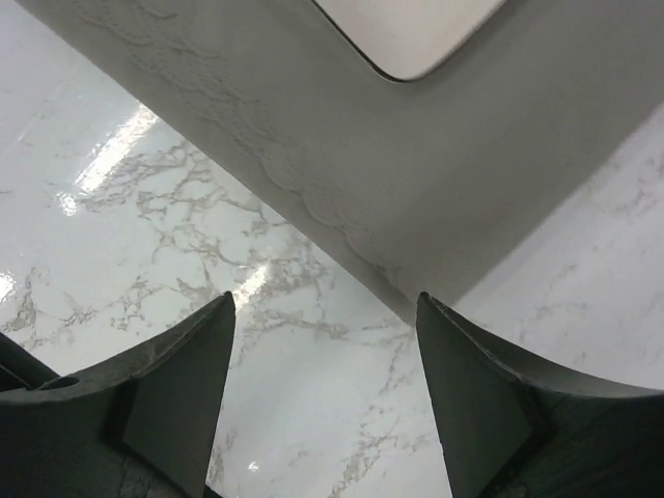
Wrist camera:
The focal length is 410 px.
> What's the distance from the claw tips to the plate at x=415, y=31?
Measured at the fingertips, my distance to the plate at x=415, y=31 is 6.3 inches.
